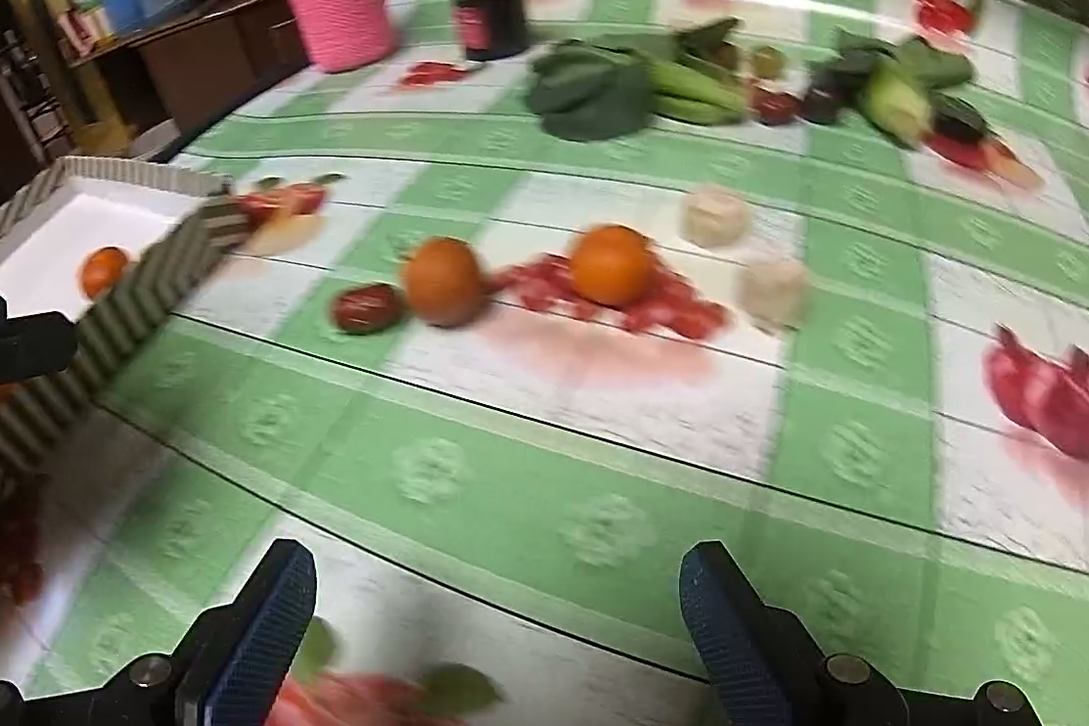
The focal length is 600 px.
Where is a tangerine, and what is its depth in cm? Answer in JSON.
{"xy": [612, 256], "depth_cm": 20.4}
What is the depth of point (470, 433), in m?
0.193
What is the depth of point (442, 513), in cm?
17.6
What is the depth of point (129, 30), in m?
1.299
